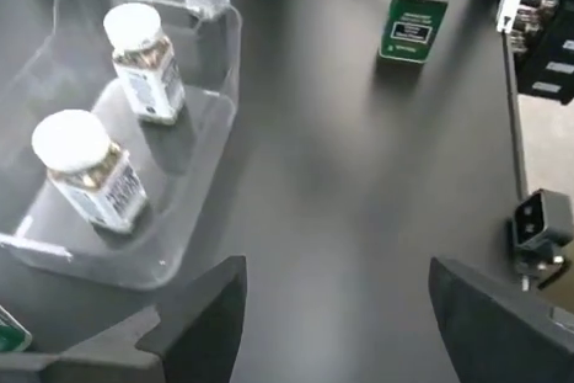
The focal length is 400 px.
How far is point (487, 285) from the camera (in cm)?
8.5
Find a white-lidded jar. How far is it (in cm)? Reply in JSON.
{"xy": [91, 173], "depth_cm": 27.7}
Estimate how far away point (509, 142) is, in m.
0.442
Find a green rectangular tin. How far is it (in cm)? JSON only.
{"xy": [418, 5], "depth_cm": 42.6}
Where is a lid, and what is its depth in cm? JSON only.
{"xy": [71, 142], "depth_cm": 26.6}
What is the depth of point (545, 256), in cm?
34.2
